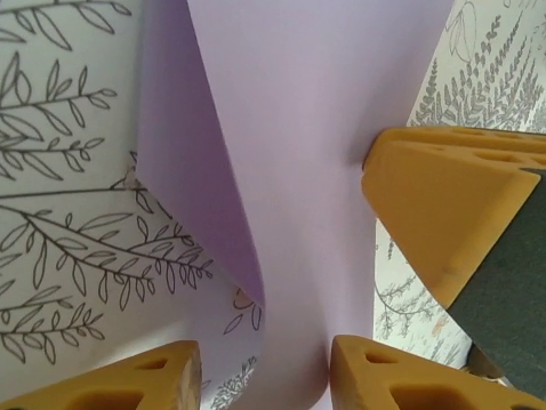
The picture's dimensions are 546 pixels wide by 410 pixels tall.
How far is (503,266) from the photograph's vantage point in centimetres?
9.8

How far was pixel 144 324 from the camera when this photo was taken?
9.8 centimetres

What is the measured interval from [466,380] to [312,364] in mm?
57

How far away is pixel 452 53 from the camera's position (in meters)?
0.15

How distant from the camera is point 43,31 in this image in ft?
0.20

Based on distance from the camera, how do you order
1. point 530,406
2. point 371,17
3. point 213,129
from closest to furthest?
point 530,406 → point 213,129 → point 371,17

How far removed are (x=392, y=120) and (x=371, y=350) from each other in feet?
0.25

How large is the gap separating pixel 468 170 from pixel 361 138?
0.117 ft

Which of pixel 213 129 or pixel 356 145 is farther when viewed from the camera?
pixel 356 145

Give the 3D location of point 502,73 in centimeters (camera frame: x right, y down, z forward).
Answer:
(9.7, -5.6, 19.2)

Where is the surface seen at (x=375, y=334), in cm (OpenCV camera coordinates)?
(4.6, 5.9, 20.8)

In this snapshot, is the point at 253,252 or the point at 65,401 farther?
the point at 253,252

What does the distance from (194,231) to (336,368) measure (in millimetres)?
41

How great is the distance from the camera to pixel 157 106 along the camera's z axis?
0.256 feet

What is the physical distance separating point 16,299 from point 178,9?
0.06m

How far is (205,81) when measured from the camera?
0.274 feet

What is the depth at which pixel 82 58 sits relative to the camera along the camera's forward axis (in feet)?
0.21

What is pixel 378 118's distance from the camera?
13.1cm

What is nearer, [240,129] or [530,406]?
[530,406]

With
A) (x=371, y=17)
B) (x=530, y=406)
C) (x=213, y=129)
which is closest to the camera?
(x=530, y=406)

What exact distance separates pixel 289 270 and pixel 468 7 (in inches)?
4.14

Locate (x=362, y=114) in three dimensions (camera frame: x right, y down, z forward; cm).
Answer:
(2.5, -2.5, 12.4)

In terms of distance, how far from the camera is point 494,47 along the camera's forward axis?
17.5 cm
